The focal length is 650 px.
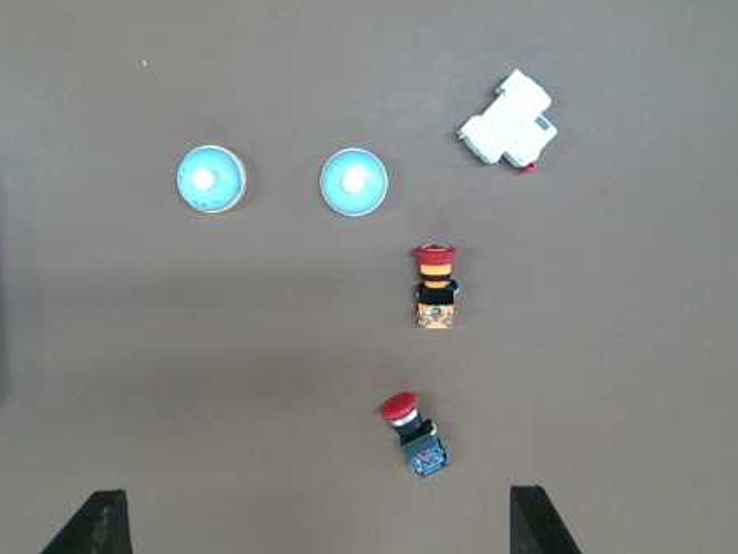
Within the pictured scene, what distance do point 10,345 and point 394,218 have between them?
410mm

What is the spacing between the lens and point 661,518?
2.202 feet

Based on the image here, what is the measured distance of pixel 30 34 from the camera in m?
0.60

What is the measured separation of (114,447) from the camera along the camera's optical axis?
2.195 feet

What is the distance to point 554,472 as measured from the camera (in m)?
0.67

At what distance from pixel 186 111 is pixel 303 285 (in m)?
0.20

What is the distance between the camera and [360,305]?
2.105ft

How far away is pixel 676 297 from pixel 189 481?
525 mm

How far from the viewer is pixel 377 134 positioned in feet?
2.02

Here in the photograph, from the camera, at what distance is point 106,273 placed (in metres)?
0.64

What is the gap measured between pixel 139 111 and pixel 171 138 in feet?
0.13

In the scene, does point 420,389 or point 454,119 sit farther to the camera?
point 420,389

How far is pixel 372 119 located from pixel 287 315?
20.8 centimetres

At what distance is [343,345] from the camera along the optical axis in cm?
64.8

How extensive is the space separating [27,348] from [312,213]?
32.3 centimetres

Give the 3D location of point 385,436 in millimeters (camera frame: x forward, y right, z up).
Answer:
(662, 17, -161)

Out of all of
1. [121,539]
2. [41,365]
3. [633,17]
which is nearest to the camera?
[121,539]

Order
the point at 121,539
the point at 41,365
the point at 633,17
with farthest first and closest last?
1. the point at 41,365
2. the point at 633,17
3. the point at 121,539

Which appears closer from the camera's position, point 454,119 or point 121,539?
point 121,539

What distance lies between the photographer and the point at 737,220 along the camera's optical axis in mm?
622

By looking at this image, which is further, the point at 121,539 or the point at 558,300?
the point at 558,300

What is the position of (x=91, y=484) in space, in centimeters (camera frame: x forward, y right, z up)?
(67.6, -29.1, -21.7)

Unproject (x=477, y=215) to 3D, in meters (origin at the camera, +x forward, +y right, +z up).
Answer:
(0.626, 0.105, 0.060)
